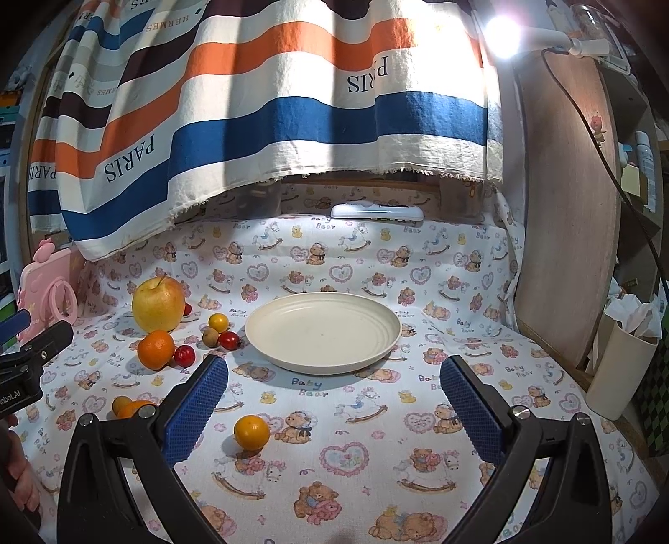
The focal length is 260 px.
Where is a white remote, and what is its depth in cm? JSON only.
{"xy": [376, 212], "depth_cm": 36.5}
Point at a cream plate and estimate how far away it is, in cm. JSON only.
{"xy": [323, 330], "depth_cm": 33.6}
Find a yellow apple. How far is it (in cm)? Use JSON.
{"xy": [159, 304], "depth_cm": 29.0}
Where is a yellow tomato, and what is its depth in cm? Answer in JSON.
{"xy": [218, 322], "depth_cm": 32.2}
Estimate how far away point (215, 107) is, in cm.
26.7
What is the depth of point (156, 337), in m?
0.23
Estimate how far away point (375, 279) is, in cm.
40.9
